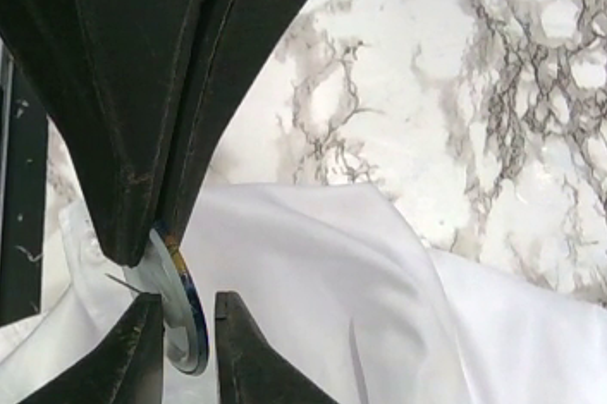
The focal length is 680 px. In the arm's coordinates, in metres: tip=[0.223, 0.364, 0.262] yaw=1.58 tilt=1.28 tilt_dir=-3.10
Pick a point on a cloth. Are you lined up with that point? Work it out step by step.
Cloth: at (406, 330)
Going straight down, the gripper lands at: (190, 307)
Error right in the image ≈ 0.070 m
Error up in the image ≈ 0.028 m, ignoring height (the point only appears below the landing spot because of the viewpoint)
Image right, in the arm's axes = (cos(yaw), sin(yaw)) = (cos(1.58), sin(1.58)) = (-0.009, 1.000)
Image up, in the arm's axes = (-sin(yaw), cos(yaw)) = (-1.000, -0.009)
Move = error right * image right + error up * image up = 0.070 * (-0.009, 1.000) + 0.028 * (-1.000, -0.009) = (-0.029, 0.070) m
New position = tip + move = (0.223, 0.364) + (-0.029, 0.070) = (0.194, 0.434) m
Length of the move = sqrt((-0.029)^2 + 0.070^2) = 0.076 m
Lined up (within 0.02 m)? 0.076 >= 0.02, so no
